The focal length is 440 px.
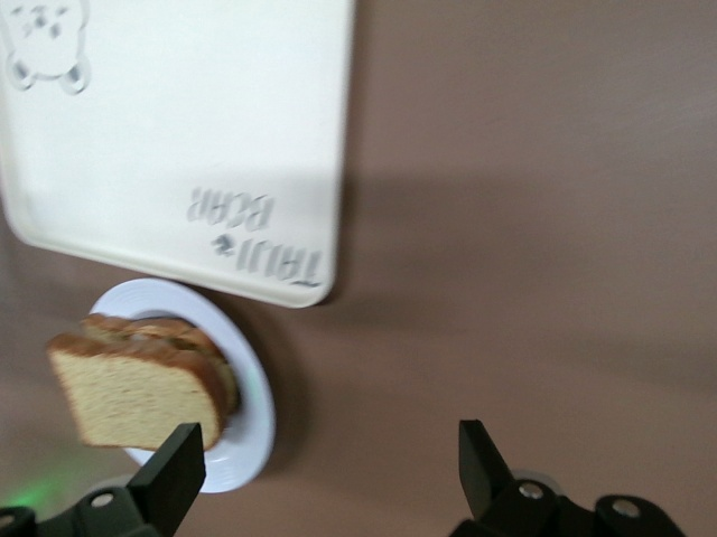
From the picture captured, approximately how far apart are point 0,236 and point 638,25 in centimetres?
62.7

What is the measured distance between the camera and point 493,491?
112 mm

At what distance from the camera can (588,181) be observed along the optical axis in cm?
26.7

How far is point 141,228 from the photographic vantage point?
405 millimetres

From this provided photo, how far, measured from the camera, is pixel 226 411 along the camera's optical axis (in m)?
0.370

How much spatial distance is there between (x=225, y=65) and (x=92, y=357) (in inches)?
10.00

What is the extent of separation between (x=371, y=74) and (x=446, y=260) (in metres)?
0.140

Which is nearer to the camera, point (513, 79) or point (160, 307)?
point (513, 79)

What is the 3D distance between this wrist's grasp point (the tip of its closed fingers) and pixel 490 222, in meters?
0.188

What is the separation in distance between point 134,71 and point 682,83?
39.8cm

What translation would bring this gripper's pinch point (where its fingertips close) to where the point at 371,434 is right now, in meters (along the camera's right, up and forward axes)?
(0.020, -0.082, 0.208)

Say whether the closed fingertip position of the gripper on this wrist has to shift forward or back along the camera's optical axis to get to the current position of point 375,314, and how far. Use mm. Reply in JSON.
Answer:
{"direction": "forward", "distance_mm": 179}

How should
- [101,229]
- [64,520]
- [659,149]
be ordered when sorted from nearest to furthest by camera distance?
[64,520] → [659,149] → [101,229]

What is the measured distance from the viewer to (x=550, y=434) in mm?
315

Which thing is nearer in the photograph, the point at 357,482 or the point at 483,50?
the point at 483,50

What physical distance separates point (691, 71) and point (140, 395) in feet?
1.425

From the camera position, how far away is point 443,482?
0.358 metres

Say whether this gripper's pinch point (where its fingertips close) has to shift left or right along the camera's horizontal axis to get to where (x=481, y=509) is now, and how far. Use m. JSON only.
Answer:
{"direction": "right", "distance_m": 0.044}

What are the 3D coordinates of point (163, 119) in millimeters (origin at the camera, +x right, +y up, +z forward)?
(-169, 129, 367)

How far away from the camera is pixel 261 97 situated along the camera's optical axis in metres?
0.329

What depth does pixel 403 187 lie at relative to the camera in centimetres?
31.0

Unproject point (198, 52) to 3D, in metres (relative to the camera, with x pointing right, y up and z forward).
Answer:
(-0.128, 0.173, 0.339)

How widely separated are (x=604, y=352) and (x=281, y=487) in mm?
321

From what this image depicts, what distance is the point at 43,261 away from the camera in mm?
473

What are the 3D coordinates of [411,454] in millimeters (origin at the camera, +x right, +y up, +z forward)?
(43, -155, 362)

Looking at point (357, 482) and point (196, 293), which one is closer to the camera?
point (196, 293)

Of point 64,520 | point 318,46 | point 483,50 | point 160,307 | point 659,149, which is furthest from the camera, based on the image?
point 160,307
